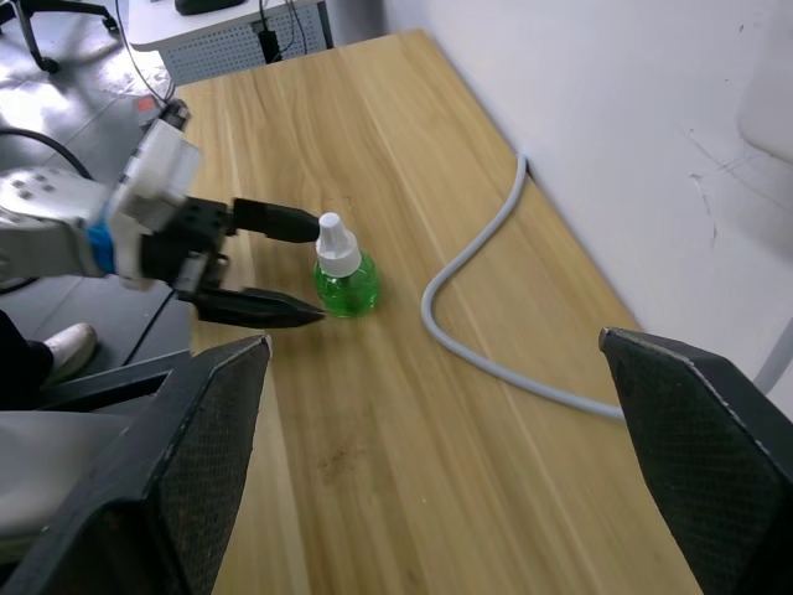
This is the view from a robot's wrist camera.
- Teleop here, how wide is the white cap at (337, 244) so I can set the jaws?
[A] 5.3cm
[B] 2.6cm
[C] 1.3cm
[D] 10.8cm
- B
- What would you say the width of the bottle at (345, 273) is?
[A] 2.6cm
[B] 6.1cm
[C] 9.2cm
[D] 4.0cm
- D
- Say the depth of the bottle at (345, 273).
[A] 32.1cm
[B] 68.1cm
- A
